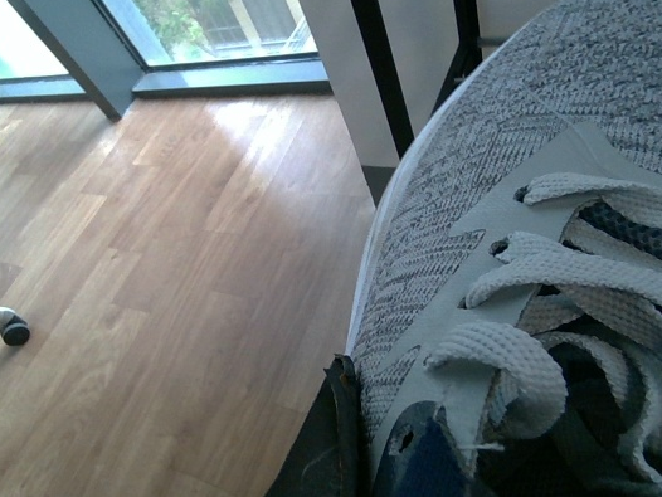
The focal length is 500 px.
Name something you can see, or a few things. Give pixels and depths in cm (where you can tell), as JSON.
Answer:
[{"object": "black rack post", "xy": [380, 44]}, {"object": "grey shoe", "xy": [563, 145], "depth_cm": 10.6}]

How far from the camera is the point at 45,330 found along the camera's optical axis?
3.436 ft

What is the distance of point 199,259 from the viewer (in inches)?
40.60

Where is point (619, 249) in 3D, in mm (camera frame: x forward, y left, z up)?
(91, -52, 0)

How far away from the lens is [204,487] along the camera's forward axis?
27.97 inches

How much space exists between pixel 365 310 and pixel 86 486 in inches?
33.84

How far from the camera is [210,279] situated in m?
0.980

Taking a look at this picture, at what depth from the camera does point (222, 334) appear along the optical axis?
2.889 ft

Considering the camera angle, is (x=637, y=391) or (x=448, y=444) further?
(x=637, y=391)

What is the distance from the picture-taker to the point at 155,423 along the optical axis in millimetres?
805

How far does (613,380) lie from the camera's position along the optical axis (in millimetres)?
85

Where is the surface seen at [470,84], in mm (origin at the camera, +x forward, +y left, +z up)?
(126, -34, 40)

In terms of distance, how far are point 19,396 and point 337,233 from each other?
70.4cm

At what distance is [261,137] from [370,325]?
1.187 metres

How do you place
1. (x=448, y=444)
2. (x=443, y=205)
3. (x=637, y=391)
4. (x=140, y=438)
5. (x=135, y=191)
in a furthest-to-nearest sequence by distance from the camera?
(x=135, y=191)
(x=140, y=438)
(x=443, y=205)
(x=637, y=391)
(x=448, y=444)

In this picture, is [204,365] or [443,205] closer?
[443,205]

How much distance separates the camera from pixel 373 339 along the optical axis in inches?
3.71

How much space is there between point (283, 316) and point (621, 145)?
0.784 metres
